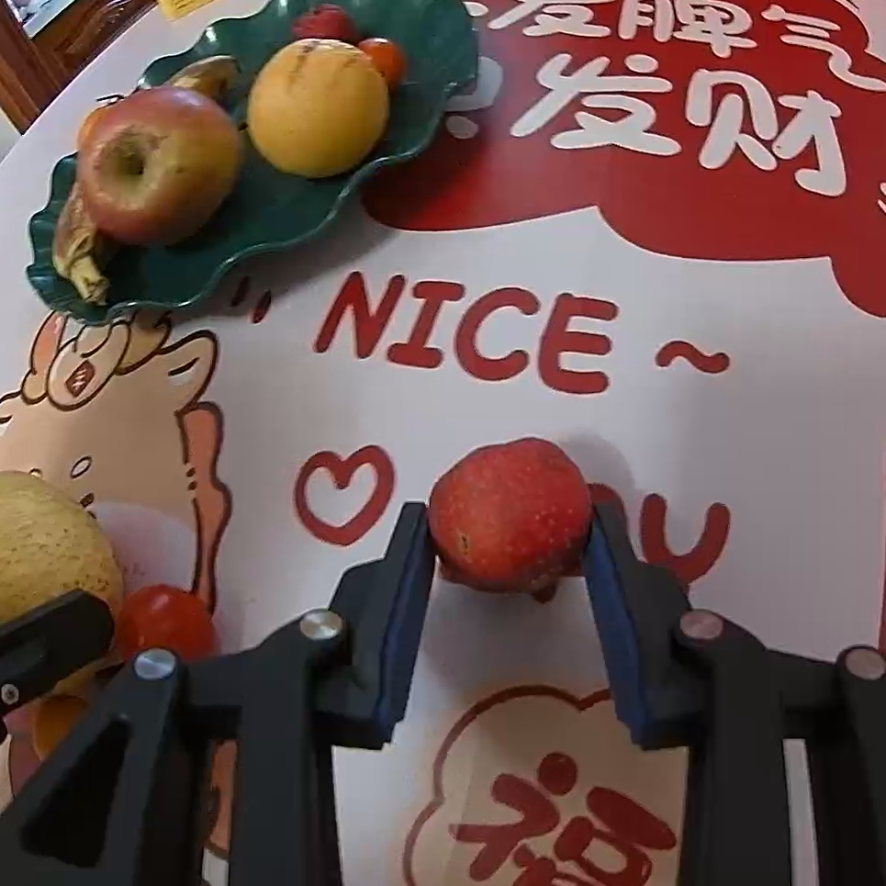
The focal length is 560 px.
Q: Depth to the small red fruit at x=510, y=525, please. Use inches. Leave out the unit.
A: 4.1
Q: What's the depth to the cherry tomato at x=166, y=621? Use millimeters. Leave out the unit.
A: 115
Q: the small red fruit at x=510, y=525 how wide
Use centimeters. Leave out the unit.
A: 3.3
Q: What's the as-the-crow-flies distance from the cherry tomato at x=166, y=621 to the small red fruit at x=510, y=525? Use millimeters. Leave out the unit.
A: 96
